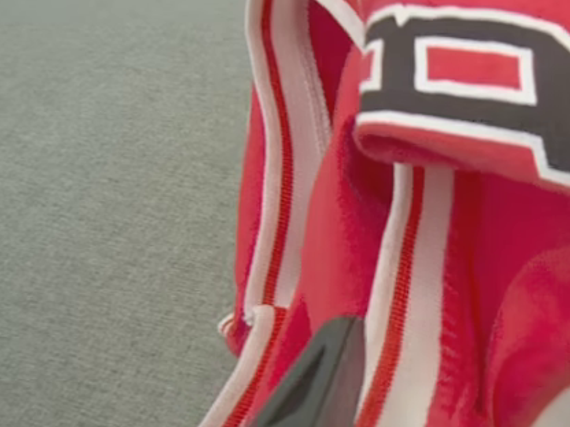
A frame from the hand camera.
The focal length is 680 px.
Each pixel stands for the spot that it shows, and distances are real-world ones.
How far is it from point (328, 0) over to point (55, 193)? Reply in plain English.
The direct distance between point (328, 0) and point (55, 193) works out to 0.176 metres.
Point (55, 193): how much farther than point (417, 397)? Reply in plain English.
The camera's distance to point (55, 193) is greater than its distance to point (417, 397) by 0.183 metres.
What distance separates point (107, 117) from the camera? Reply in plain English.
Point (107, 117) sits 0.348 metres from the camera.
